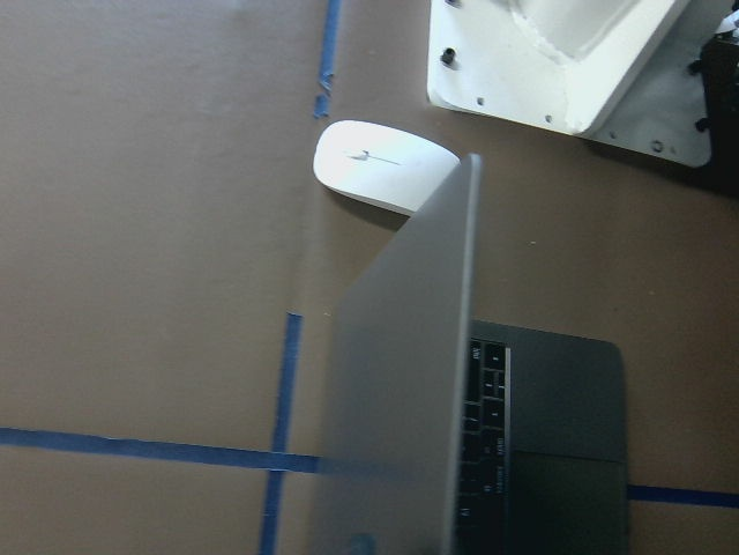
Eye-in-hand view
Estimate the distance from the camera to point column 652, row 170.
Answer: 45.5 centimetres or so.
If I'm looking through this camera, how far away is point column 42, row 415?
Answer: About 29.9 centimetres from the camera.
In three-dimensional space, how far apart are point column 424, row 87 and point column 694, row 88?
Answer: About 25.6 centimetres apart.
From this vantage point, how far off is point column 424, row 87?
Answer: The camera is 41.8 centimetres from point column 424, row 87.
What's the distance to point column 338, row 31 from the camera position?
Answer: Its depth is about 41.1 centimetres.
What's the camera's distance to point column 216, row 187?
Answer: Its depth is about 35.6 centimetres.
Please report the distance between the lens and point column 694, row 88.
Answer: The camera is 47.8 centimetres from point column 694, row 88.
